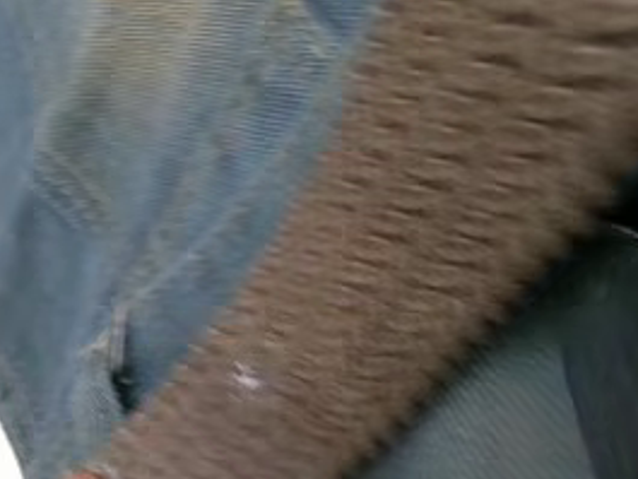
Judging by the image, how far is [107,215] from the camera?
20.7 cm

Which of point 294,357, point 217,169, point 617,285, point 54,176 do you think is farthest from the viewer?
point 54,176

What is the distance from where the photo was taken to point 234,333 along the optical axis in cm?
12.4

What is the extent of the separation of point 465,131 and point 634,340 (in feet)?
0.081

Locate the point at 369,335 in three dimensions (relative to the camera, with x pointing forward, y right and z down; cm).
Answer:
(11.0, 0.6, 1.1)

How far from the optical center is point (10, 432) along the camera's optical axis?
0.239 m

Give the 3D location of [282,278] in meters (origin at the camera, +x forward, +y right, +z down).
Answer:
(0.118, -0.005, 0.005)

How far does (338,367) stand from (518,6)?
48 mm

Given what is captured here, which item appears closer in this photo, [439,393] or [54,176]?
[439,393]

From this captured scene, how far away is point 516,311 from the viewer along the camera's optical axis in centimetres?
10.1

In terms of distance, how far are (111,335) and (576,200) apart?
11.0cm

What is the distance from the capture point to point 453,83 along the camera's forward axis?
0.092 meters

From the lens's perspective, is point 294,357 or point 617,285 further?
point 294,357

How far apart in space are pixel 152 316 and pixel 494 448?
7.9cm

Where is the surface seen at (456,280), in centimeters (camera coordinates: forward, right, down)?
(10.2, 1.4, 0.4)

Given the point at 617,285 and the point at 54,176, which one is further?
the point at 54,176

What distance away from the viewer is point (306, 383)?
11.7cm

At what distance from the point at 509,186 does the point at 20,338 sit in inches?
7.13

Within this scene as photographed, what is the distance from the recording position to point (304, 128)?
0.127 metres

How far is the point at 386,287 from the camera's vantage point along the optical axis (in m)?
0.107

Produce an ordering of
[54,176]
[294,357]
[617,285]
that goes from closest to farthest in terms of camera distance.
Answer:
[617,285], [294,357], [54,176]

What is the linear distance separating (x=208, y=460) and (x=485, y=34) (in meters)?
0.069

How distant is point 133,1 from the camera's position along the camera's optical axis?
202mm
